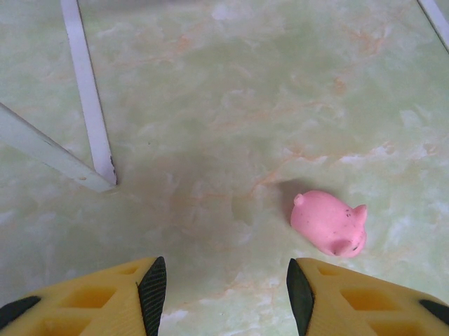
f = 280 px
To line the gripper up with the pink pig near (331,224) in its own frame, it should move 57 millimeters right and 30 millimeters down.
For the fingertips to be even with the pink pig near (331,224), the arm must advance 51 millimeters.
